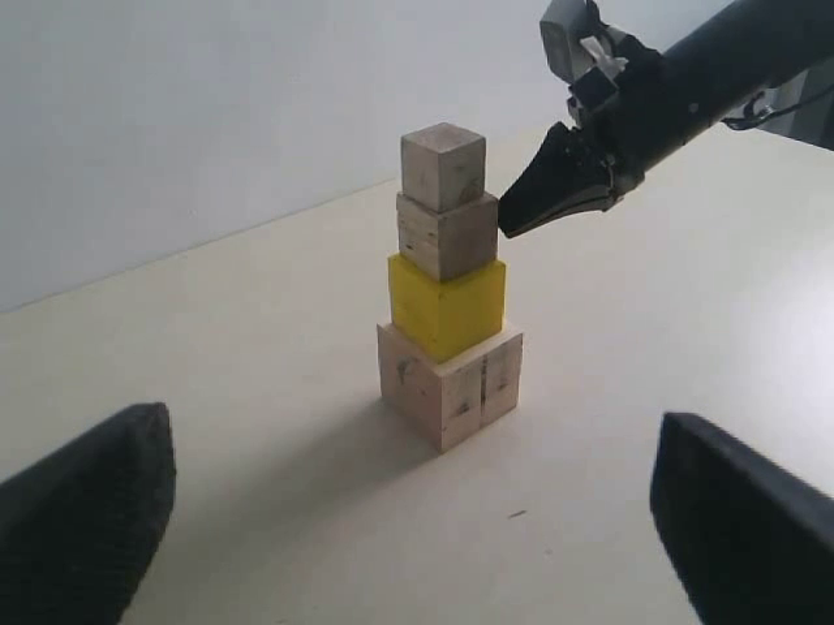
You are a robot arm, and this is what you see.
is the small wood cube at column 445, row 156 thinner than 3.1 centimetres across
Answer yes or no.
No
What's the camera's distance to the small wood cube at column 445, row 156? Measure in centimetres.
Along the camera's viewing axis, the small wood cube at column 445, row 156 is 38.3 centimetres out.
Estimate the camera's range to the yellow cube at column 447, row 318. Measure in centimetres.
Relative to the camera, the yellow cube at column 447, row 318 sits at a depth of 42.8 centimetres.
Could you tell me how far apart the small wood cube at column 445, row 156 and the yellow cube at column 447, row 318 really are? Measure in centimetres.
Between the small wood cube at column 445, row 156 and the yellow cube at column 447, row 318, the distance is 10.9 centimetres.
